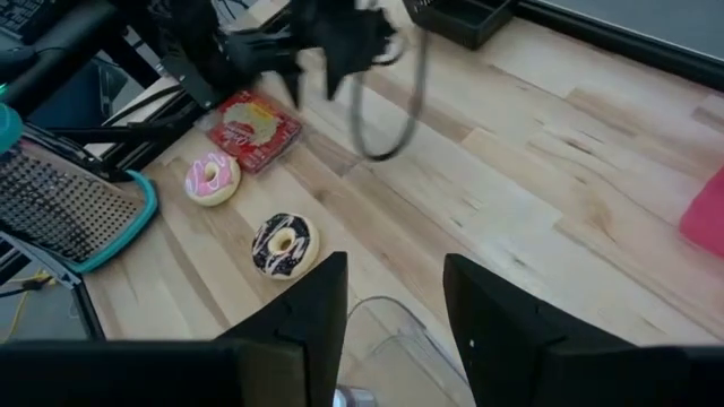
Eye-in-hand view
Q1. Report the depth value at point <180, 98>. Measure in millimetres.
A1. 634 millimetres

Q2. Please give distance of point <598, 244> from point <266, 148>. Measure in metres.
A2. 0.430 metres

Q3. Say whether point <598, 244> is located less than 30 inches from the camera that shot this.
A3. yes

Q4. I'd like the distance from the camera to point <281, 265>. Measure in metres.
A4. 0.423 metres

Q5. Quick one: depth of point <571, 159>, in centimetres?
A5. 42.0 centimetres

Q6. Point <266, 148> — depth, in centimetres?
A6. 53.4 centimetres

